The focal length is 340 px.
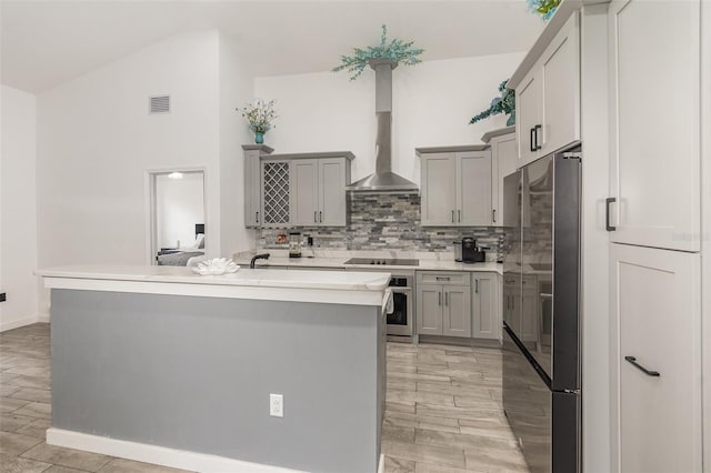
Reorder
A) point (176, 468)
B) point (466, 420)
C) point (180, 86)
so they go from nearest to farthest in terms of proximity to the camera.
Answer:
point (176, 468), point (466, 420), point (180, 86)

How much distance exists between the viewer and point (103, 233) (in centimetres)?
443

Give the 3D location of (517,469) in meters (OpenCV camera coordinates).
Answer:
(0.89, 1.28, 1.88)

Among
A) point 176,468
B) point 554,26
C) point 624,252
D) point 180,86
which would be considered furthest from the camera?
point 180,86

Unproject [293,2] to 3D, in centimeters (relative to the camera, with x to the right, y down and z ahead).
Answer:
(-65, -247, 360)

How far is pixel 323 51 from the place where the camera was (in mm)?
4281

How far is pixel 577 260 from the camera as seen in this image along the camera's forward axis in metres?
1.45

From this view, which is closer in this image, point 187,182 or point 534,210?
point 534,210

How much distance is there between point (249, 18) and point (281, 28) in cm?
36

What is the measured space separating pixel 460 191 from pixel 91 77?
4.93 metres

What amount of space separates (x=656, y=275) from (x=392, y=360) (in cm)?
262

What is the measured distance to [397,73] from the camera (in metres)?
4.48

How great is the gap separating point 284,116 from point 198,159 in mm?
1390

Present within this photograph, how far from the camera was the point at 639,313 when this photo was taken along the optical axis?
48.3 inches

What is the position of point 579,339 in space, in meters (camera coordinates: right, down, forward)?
(0.96, 0.44, 1.47)

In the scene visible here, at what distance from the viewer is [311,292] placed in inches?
65.1

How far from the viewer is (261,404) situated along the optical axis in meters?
1.77

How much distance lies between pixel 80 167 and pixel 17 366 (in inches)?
100.0

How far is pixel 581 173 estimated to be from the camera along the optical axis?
1432mm

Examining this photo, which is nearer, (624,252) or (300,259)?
(624,252)

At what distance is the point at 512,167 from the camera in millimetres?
3668

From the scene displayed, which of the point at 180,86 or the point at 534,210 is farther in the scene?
the point at 180,86

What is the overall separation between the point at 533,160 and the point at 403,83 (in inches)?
118
